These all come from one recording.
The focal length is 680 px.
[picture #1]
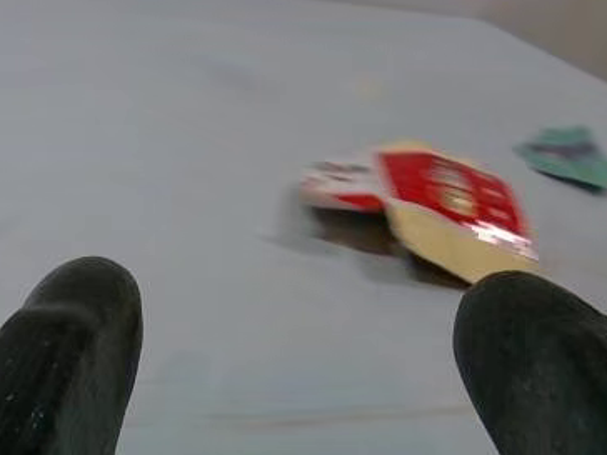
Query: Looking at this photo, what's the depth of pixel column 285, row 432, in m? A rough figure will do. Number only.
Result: 0.21
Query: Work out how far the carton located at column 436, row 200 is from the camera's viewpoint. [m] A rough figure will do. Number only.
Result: 0.33
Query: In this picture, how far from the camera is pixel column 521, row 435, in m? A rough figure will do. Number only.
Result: 0.09
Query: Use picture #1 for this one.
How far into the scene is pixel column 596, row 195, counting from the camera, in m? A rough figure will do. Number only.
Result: 0.44
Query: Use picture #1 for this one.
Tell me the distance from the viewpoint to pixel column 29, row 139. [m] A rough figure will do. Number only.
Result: 0.35
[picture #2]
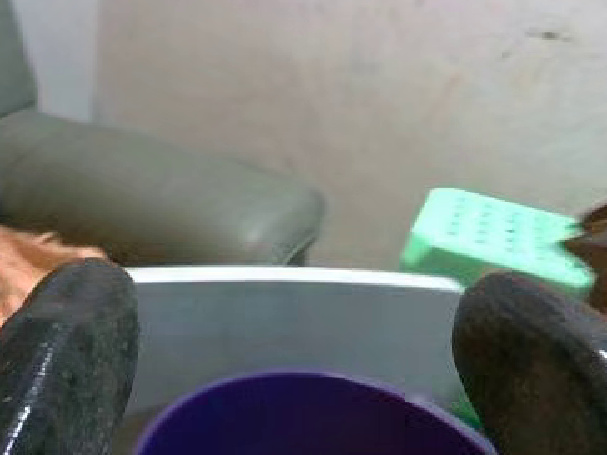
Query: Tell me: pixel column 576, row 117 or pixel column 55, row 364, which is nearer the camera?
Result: pixel column 55, row 364
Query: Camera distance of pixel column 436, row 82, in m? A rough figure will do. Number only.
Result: 1.15
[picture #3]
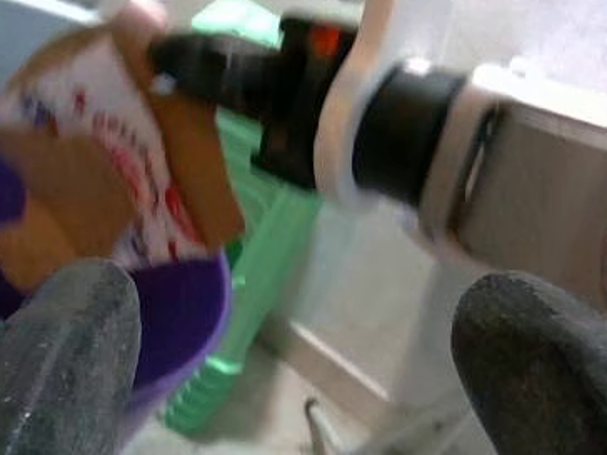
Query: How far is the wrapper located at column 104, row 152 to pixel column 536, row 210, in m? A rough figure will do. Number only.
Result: 0.20
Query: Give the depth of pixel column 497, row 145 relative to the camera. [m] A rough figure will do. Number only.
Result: 0.18
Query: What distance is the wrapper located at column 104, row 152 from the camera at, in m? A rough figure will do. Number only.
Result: 0.31
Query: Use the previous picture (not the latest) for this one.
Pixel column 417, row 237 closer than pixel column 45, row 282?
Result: No
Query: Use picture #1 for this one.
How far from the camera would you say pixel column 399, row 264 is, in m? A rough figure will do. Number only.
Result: 0.31
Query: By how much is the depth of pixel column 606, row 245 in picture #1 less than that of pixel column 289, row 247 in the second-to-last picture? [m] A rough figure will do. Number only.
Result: 0.50
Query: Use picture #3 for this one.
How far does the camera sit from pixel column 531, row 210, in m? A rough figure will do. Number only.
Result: 0.18
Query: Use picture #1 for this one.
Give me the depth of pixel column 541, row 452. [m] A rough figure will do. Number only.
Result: 0.08
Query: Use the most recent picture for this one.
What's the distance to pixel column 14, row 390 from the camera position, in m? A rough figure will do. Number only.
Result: 0.06
